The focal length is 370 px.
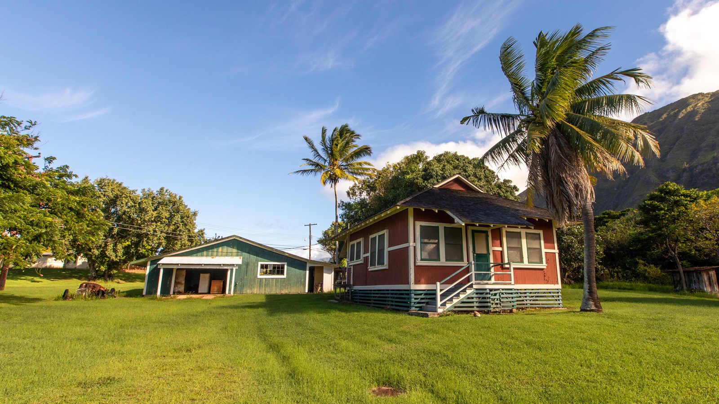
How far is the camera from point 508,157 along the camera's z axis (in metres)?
14.1

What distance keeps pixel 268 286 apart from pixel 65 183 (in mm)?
14936

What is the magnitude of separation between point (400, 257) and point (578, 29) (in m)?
9.85

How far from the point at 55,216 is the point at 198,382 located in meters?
16.7

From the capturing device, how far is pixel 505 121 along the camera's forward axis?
14047mm

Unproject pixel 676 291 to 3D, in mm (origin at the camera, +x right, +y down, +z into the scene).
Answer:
(20109, 5650, 23516)

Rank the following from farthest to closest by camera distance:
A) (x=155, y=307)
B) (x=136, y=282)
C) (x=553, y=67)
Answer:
(x=136, y=282)
(x=155, y=307)
(x=553, y=67)

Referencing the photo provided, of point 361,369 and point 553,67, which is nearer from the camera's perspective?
point 361,369

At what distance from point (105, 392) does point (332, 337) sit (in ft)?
14.6

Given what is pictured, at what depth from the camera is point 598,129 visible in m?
12.0

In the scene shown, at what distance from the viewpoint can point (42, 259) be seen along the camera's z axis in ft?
189

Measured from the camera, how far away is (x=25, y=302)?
61.5 feet

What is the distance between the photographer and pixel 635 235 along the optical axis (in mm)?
30438

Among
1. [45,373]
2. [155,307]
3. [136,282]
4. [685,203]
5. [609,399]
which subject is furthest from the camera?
[136,282]

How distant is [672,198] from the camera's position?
2816 centimetres

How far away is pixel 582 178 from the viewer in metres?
12.4

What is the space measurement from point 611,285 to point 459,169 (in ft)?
43.7

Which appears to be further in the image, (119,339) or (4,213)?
(4,213)

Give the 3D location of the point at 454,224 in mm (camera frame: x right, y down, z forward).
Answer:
(3579, 842, 14047)

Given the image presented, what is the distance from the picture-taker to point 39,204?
17.0m

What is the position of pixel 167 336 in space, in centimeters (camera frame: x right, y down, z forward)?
(-467, 328, 905)

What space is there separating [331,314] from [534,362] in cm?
743

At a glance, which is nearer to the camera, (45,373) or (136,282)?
(45,373)
